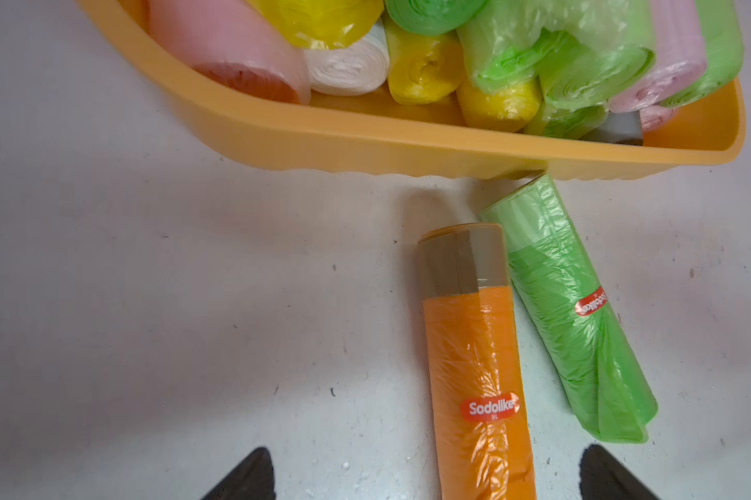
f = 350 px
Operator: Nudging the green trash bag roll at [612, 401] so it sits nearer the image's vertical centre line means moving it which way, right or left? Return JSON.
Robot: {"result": "left"}
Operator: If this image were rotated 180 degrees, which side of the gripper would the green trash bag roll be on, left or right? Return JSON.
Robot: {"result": "left"}
